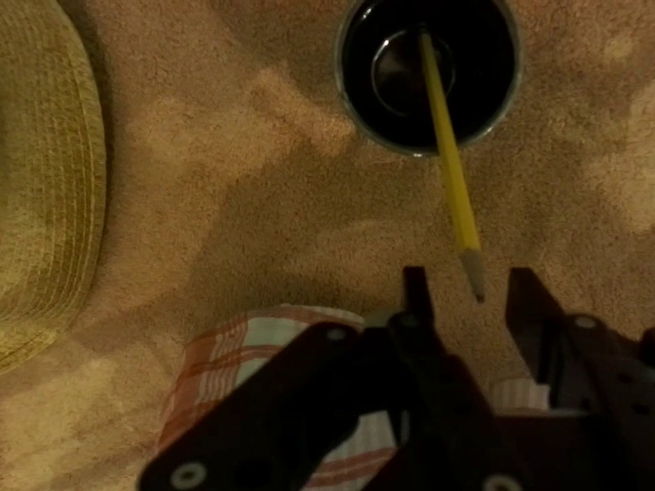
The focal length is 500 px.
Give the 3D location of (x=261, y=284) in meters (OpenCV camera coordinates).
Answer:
(-0.040, 0.024, 0.318)

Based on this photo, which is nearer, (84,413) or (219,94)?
(219,94)

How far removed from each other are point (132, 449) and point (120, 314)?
0.100 m

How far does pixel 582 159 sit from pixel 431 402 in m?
0.242

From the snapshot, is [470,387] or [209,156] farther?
[209,156]

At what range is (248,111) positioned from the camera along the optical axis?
29.1cm

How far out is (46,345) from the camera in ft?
1.077

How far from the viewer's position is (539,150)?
279 mm

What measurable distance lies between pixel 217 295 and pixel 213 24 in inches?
6.22

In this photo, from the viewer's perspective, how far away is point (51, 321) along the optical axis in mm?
320

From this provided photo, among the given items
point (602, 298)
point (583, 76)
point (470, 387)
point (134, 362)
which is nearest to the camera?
point (470, 387)

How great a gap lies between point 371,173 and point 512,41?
11.9 cm

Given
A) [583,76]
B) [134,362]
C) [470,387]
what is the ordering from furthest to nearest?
[134,362] > [583,76] > [470,387]

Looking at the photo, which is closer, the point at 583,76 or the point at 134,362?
the point at 583,76

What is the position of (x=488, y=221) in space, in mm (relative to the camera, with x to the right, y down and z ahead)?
(96, -15, 292)

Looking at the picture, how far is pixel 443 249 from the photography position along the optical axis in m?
0.301

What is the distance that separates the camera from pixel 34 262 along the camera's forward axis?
28.6 cm

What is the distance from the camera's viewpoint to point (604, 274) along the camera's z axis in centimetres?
29.4

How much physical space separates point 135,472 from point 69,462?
45mm

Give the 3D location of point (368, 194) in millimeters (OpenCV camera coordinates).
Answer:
(25, -30, 296)

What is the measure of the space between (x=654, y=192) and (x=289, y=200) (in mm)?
216

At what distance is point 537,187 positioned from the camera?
11.20 inches

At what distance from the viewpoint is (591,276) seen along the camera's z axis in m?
0.295
